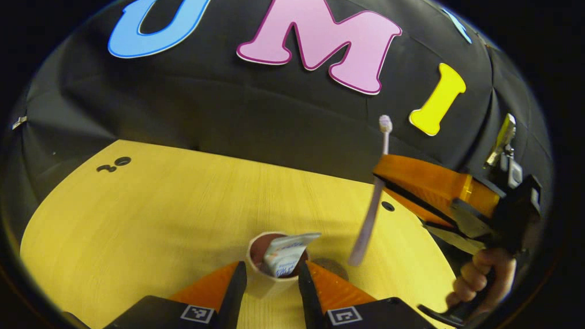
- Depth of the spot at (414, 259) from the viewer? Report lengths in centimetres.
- 33.7 centimetres
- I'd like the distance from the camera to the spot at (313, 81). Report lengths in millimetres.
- 389 millimetres
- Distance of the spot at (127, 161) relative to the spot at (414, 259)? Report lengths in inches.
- 32.3 inches
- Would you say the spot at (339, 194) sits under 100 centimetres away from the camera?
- yes
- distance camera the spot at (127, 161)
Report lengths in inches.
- 14.1 inches
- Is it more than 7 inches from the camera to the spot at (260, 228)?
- yes
